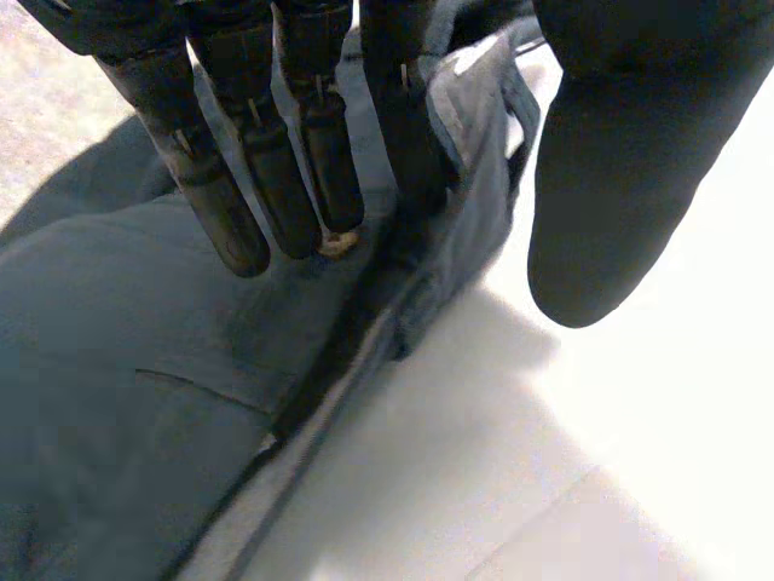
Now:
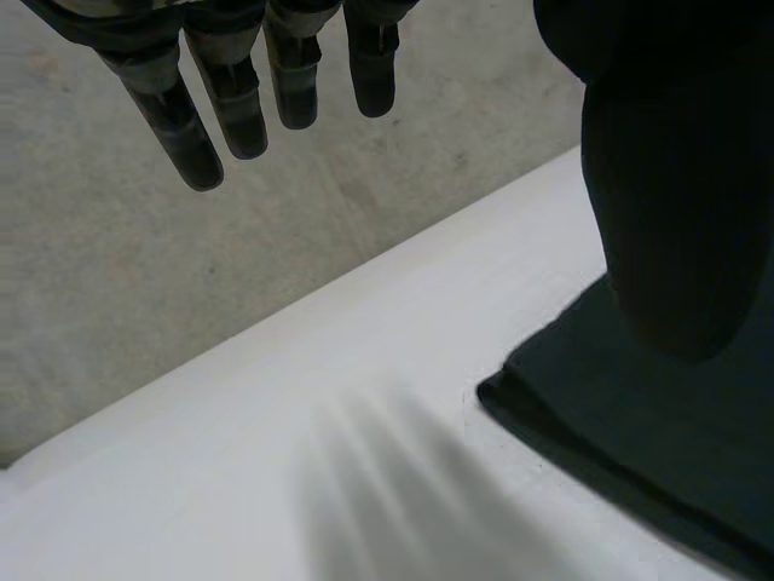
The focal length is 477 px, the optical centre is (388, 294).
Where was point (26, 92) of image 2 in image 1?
out of view
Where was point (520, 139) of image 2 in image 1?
out of view
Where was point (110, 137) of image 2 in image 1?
out of view
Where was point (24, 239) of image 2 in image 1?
out of view
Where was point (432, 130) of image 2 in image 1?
out of view
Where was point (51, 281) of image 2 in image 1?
out of view
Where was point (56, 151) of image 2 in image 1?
out of view
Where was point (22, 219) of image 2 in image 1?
out of view
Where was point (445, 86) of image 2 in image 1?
out of view
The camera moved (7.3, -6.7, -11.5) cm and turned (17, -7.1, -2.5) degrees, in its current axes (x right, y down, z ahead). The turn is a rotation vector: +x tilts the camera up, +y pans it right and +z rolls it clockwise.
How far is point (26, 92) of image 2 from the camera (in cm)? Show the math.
Same point in image 1: out of view, so can't triangulate
Depth ≈ 56.7 cm
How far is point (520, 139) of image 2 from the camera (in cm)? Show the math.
Same point in image 1: out of view, so can't triangulate
Depth ≈ 80.4 cm
